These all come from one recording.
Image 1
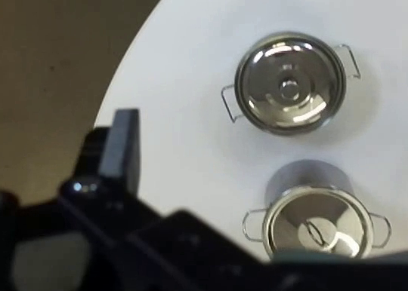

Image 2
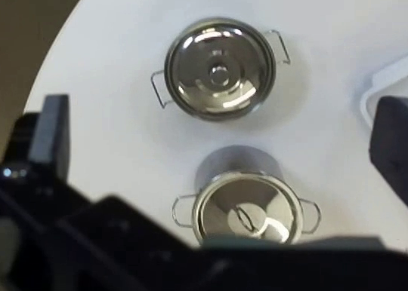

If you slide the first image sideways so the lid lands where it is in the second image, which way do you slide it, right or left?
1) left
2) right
1)
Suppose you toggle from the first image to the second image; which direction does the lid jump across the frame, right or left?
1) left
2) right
1)
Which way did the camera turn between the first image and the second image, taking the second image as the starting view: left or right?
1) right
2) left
2)
